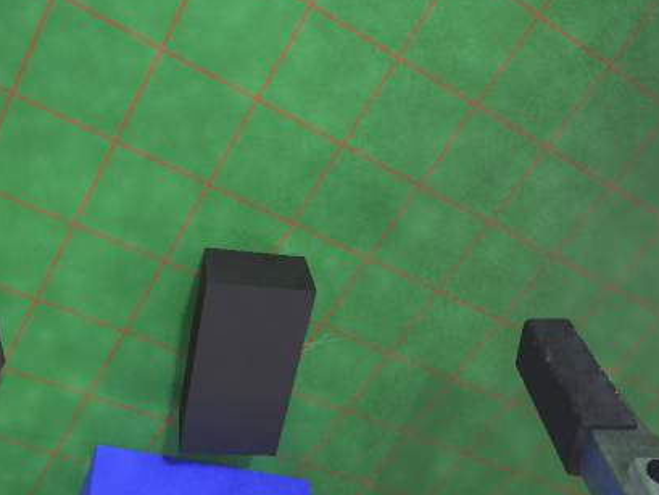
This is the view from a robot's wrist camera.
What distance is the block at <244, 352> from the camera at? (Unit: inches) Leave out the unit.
5.3
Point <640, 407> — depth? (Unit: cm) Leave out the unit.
19.1
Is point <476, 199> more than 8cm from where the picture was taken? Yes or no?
yes
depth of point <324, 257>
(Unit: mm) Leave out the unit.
145
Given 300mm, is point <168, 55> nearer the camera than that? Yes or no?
yes
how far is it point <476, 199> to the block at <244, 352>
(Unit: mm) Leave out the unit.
61
